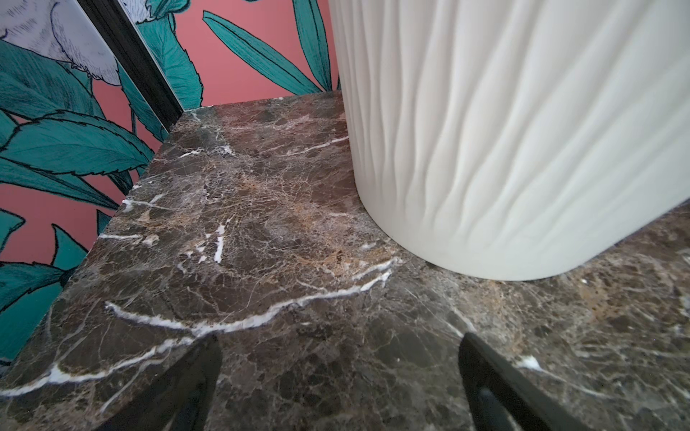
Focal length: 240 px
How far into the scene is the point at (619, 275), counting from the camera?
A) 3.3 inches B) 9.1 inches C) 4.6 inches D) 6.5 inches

D

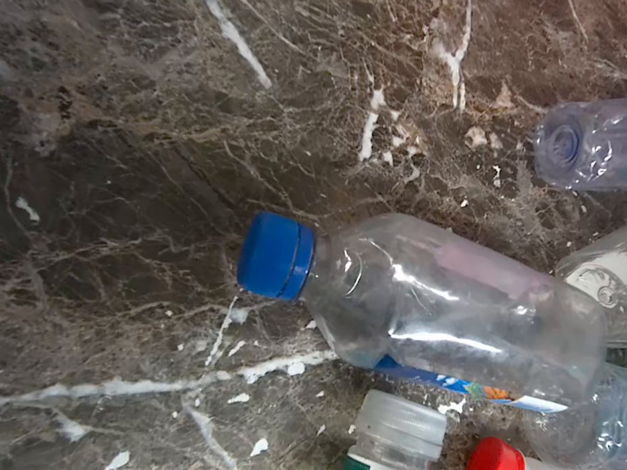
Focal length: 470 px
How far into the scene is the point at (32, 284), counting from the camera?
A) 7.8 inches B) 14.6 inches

A

